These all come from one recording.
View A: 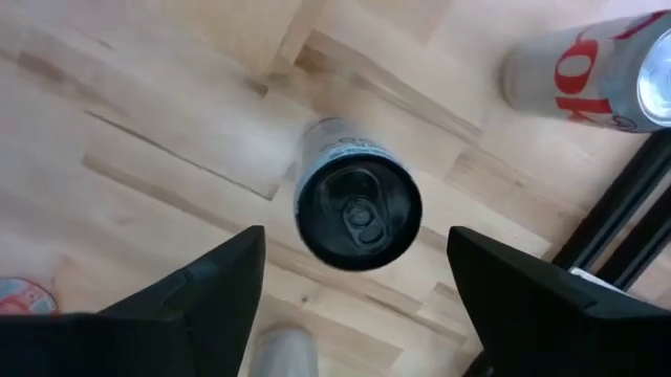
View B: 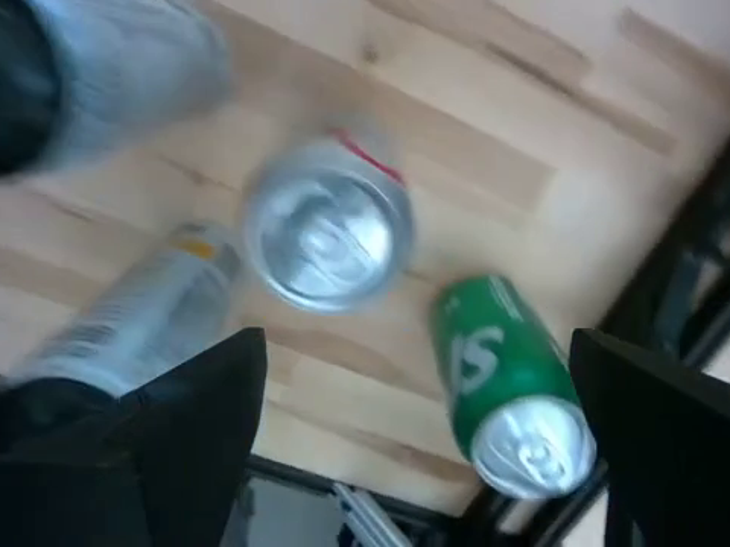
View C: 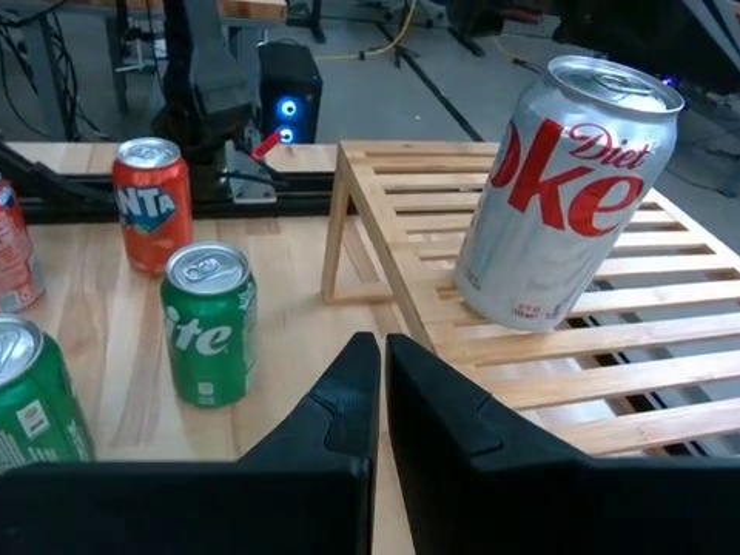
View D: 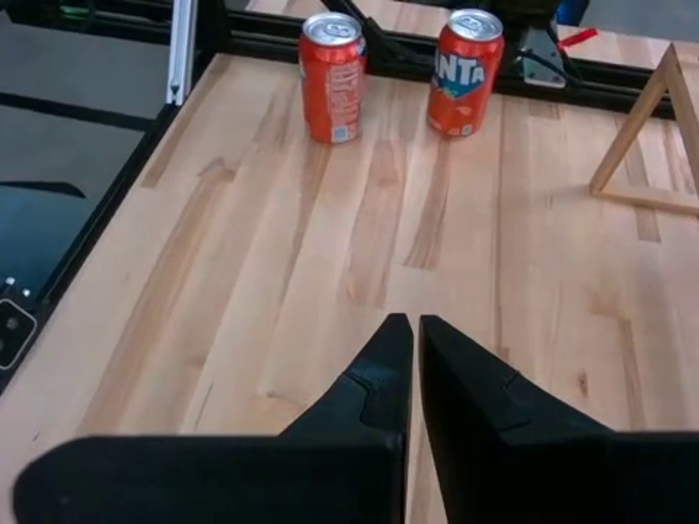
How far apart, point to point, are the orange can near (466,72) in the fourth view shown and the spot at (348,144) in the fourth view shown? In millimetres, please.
About 147 millimeters

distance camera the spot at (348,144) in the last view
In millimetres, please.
About 529 millimeters

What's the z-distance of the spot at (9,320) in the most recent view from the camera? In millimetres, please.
About 370 millimeters

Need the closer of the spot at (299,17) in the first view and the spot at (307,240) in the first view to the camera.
The spot at (307,240) in the first view

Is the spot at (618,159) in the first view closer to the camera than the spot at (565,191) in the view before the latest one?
No

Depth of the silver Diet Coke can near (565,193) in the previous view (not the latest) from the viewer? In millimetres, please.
About 202 millimeters

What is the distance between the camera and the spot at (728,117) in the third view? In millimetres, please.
About 3087 millimeters

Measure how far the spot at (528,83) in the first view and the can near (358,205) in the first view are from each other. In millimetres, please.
About 189 millimeters

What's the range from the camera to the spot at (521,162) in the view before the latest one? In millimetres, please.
About 209 millimeters

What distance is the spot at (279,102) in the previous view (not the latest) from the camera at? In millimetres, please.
About 1893 millimeters

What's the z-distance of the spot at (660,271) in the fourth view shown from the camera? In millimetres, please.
About 435 millimeters

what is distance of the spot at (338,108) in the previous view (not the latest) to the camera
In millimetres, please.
About 2912 millimeters

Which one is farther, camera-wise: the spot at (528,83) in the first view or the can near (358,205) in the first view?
The spot at (528,83) in the first view

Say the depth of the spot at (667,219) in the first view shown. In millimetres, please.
About 320 millimeters

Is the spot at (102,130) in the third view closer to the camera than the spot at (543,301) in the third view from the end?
No

